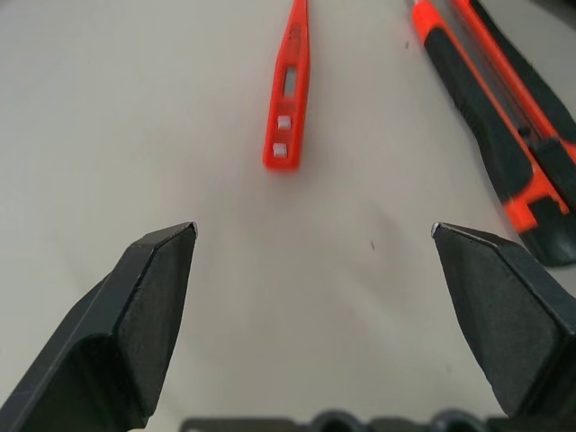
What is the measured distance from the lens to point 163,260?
3.02 inches

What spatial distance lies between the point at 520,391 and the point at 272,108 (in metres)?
0.140

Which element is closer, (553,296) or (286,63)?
(553,296)

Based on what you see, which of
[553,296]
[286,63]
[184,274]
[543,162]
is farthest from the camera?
[286,63]

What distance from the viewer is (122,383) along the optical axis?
0.205 feet

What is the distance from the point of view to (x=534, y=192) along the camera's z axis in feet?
0.466

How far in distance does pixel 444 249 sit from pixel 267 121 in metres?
0.100

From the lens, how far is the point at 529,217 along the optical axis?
0.464 feet

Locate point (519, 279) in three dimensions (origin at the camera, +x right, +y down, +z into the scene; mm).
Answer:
(44, 12, 67)

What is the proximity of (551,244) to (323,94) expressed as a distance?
11.9cm

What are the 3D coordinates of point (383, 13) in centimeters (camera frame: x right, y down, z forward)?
(5.1, -10.7, 18.4)

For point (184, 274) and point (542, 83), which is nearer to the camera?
point (184, 274)

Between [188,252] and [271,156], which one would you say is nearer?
[188,252]

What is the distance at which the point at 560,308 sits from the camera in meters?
0.060

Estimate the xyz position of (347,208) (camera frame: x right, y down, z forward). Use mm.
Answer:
(28, -4, 162)

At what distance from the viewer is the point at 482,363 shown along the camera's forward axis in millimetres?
79

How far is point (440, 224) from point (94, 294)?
0.290 ft

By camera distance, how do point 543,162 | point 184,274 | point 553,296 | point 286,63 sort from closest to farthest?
point 553,296
point 184,274
point 543,162
point 286,63

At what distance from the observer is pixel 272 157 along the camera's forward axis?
160mm

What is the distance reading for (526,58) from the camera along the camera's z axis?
0.558 feet

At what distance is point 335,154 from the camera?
0.169 meters

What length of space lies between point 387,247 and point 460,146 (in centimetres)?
6.0
